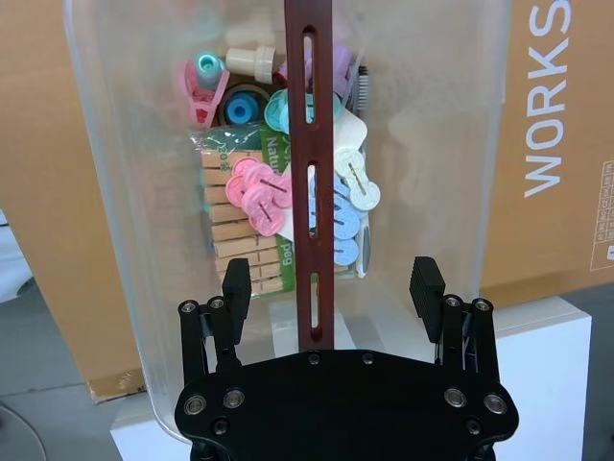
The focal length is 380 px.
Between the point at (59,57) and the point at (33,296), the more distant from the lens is the point at (33,296).
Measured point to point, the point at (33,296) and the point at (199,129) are 81.3cm apart.
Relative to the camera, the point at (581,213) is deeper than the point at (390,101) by 6.0cm.
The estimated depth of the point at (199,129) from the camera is 31.1cm.
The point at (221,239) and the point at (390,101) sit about 19.2cm from each other.
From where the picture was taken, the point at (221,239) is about 32.4cm away.
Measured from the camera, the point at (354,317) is 39.6cm away.
